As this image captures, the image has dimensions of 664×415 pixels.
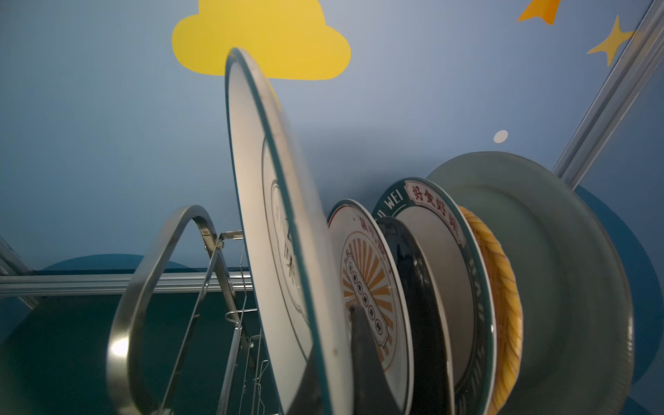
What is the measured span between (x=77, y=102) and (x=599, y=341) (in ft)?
2.08

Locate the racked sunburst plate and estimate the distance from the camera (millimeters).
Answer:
(367, 272), 208 millimeters

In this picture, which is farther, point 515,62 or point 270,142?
point 515,62

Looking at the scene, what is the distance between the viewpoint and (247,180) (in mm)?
191

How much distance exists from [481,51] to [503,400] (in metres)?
0.41

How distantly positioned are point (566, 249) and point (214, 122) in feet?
1.48

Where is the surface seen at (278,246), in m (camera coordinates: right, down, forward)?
(-0.043, 0.041, 0.183)

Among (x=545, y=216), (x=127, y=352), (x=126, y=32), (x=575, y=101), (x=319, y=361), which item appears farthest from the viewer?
(x=575, y=101)

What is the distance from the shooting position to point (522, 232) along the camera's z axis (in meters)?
0.18

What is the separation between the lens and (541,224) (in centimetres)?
16.7

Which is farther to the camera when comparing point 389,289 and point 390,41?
point 390,41

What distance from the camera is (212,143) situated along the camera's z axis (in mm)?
413

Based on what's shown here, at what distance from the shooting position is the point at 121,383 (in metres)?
0.14

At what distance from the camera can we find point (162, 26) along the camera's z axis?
1.055 feet

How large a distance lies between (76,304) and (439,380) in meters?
0.82

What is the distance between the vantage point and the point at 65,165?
0.42m

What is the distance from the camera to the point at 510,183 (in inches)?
7.47

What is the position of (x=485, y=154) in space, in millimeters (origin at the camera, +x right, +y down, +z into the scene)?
(136, -31, 209)
